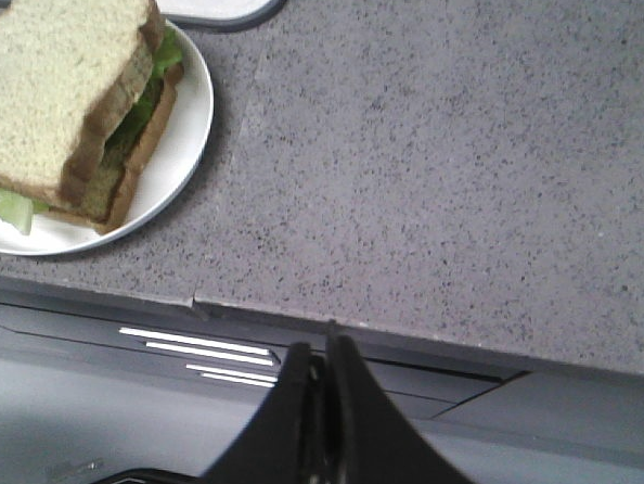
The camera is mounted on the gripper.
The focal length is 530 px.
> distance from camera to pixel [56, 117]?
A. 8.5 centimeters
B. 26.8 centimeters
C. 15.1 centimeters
B
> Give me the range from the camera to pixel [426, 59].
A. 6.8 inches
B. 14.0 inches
B
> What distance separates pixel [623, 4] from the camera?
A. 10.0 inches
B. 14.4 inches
B
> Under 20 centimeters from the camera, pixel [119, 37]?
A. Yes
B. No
B
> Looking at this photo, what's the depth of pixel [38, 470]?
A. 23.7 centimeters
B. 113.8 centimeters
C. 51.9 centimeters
B
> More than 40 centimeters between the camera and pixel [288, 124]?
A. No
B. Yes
A
